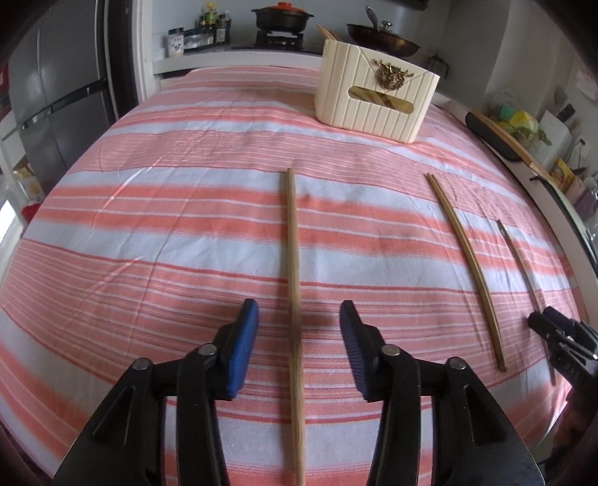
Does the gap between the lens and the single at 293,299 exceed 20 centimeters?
no

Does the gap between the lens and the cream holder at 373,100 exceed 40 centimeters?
no

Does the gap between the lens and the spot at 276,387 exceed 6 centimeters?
yes

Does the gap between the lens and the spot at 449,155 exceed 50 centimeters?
no

